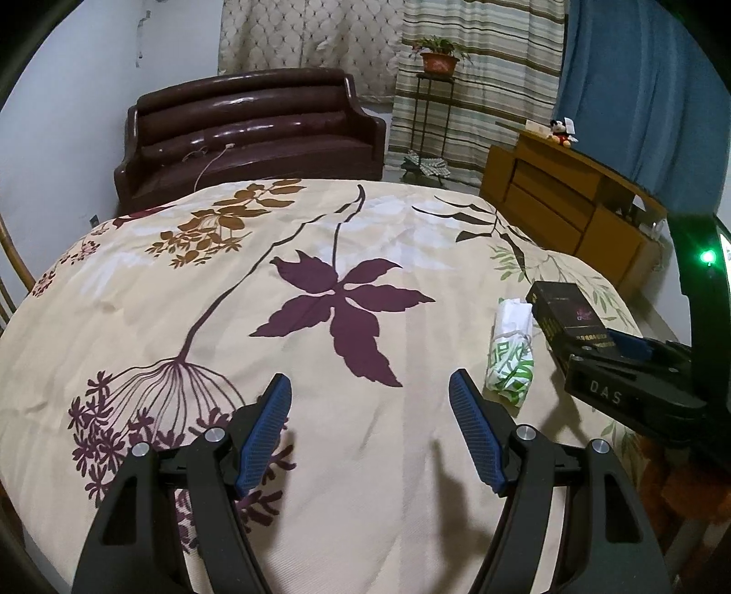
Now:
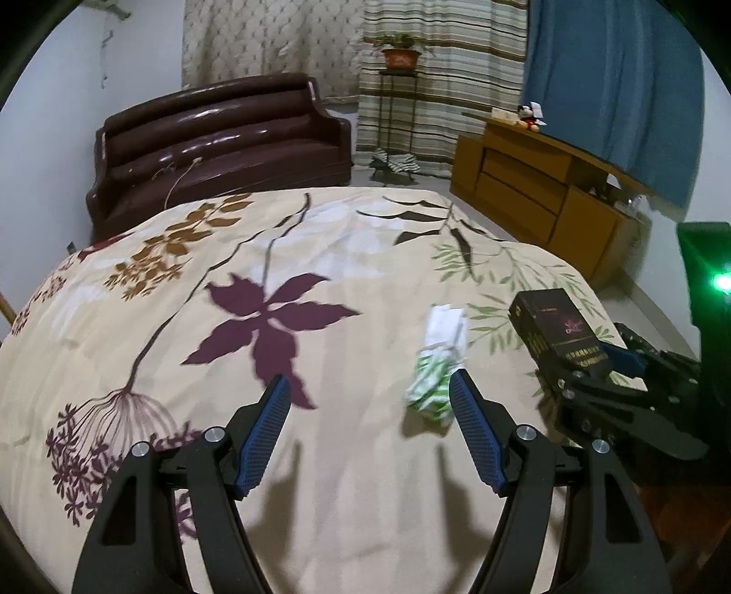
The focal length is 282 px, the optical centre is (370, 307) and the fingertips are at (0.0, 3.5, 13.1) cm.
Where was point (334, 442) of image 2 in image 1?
[420, 420]
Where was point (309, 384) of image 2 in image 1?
[392, 363]
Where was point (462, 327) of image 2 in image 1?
[529, 320]
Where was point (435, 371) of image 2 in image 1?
[516, 354]
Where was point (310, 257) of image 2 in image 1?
[380, 244]
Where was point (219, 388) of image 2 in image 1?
[296, 362]
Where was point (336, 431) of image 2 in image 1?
[421, 410]
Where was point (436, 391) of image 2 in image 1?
[516, 372]
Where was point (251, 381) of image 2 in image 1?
[333, 357]
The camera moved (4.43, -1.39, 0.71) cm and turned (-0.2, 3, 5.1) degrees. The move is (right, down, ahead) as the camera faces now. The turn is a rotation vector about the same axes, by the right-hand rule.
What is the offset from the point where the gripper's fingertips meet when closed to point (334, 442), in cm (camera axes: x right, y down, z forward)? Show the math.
In image 1: (420, 420)
Lens distortion: too large to triangulate
Estimated depth ≈ 13.5 cm
Right of the camera ≈ -1.9 cm
Down from the camera ≈ 7.2 cm
From the fingertips = (right, down, depth) − fingertips = (-1.9, 7.2, 13.5) − (0.0, 3.5, 13.1) = (-1.9, 3.7, 0.4) cm
Between the fingers? no
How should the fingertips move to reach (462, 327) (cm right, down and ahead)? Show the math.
In image 1: (529, 320)
Lens distortion: too large to triangulate
Estimated depth ≈ 17.5 cm
Right of the camera ≈ 6.0 cm
Down from the camera ≈ 1.3 cm
From the fingertips = (right, down, depth) − fingertips = (6.0, 1.3, 17.5) − (0.0, 3.5, 13.1) = (6.0, -2.2, 4.4) cm
Between the fingers? no
